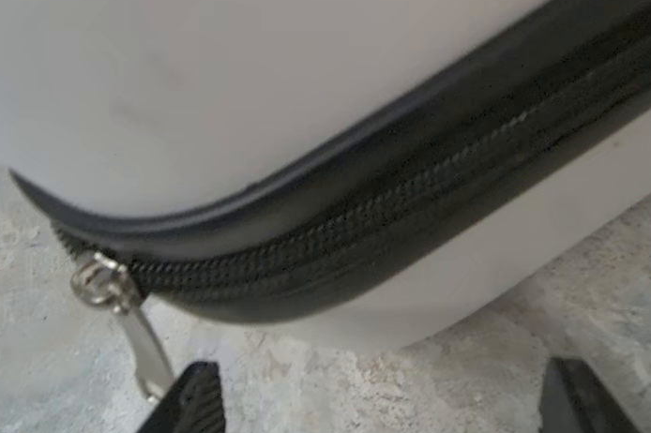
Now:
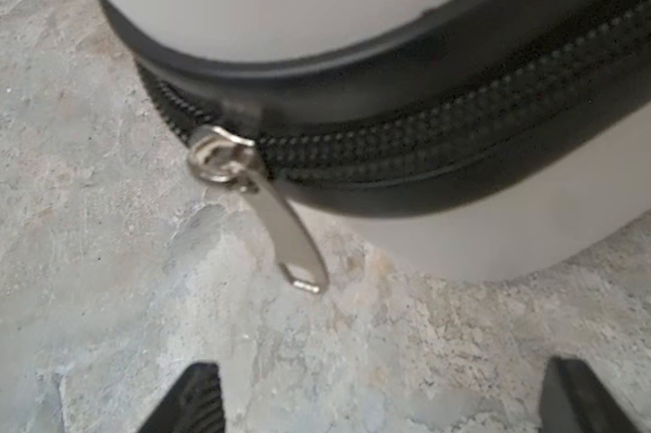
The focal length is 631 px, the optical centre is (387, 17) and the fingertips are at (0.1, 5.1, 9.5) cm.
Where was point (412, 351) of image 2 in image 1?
[341, 395]
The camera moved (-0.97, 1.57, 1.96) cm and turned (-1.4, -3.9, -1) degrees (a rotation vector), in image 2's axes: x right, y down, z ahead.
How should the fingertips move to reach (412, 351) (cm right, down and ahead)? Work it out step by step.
In image 1: (341, 395)
Lens distortion: small
Without the rotation = (341, 395) rotated by (1.4, 3.9, 1) degrees = (378, 373)
Disparity in x = 378 - 412 = -34 px
Pixels from centre = 378 - 387 = -9 px
Depth = (focal length × move right - pixels from centre × move ahead) / disparity = (631 × (-0.97) - (-9) × 1.96) / (-34) = (-612.07 - (-17.64)) / (-34) = -594.43 / (-34) = 17.5 cm
Right of the camera ≈ 0.7 cm
Down from the camera ≈ 8.6 cm
Offset = (right, down, depth) - fingertips = (0.7, 8.6, 17.5) - (0.1, 5.1, 9.5) = (0.6, 3.5, 8.0) cm
If I closed now, would that point be between the fingertips? no
